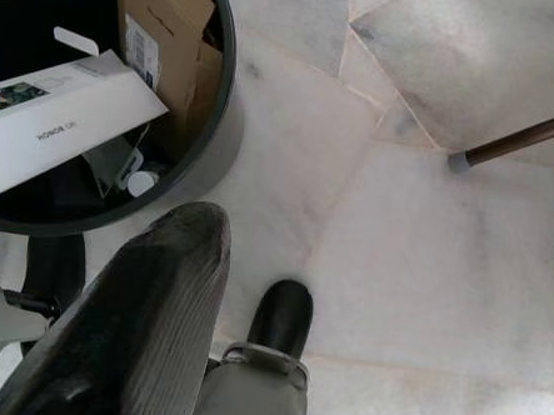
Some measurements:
[INFO] additional distance pixel 219,279 beyond pixel 170,301: 0.027 meters.
[INFO] depth at pixel 425,193: 0.669 meters.
[INFO] depth to pixel 328,86: 0.680 meters.
[INFO] pixel 437,146 z-depth: 0.670 meters.
[INFO] depth of pixel 233,326: 0.675 meters.
